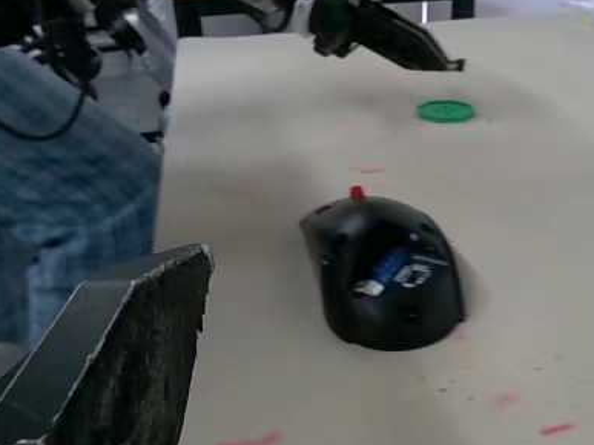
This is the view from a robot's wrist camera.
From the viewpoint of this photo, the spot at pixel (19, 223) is 0.721 m away.
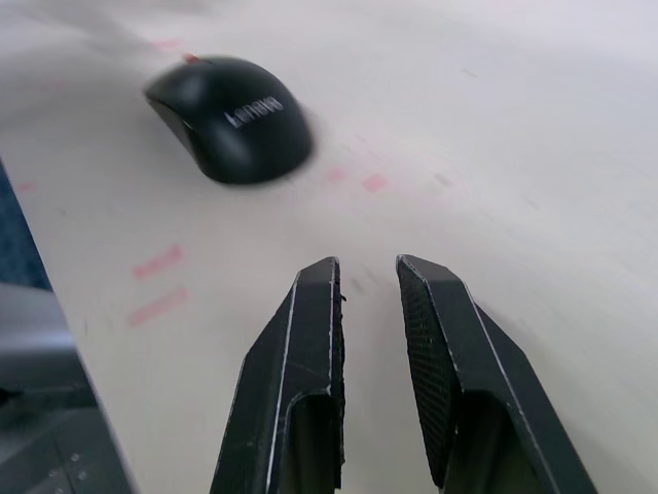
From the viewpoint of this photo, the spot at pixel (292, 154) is 0.193 m away.
